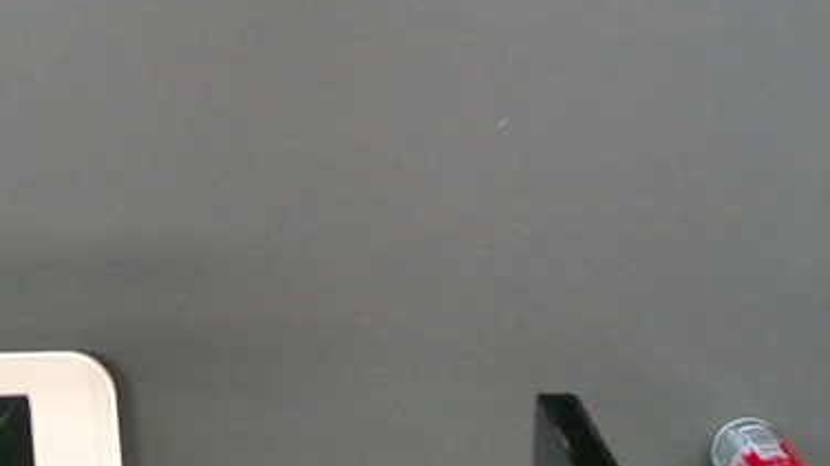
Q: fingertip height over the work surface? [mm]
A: I'd estimate 445mm.
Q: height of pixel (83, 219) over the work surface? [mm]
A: Its height is 0mm.
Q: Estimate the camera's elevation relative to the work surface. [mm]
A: The camera is at 591mm.
